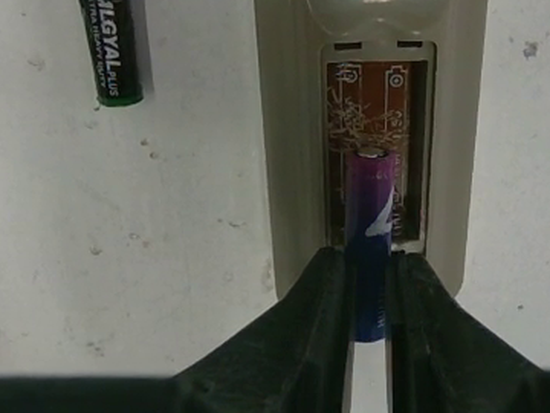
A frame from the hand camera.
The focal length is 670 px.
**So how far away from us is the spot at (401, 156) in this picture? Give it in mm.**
Looks like 146 mm.

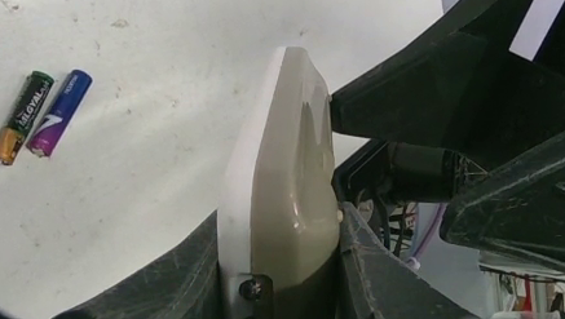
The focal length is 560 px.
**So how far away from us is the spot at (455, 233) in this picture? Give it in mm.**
Looks like 151 mm.

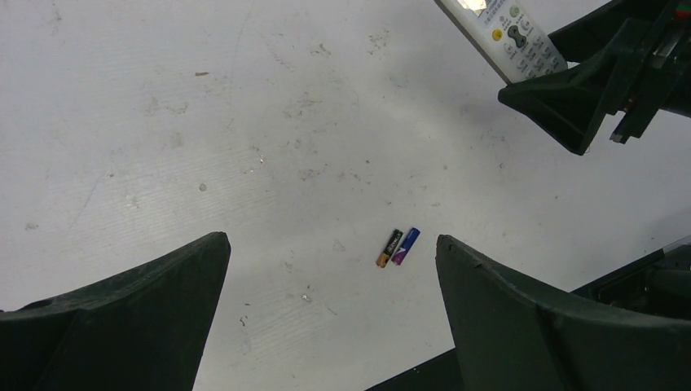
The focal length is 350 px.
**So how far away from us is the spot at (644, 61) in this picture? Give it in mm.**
Looks like 181 mm.

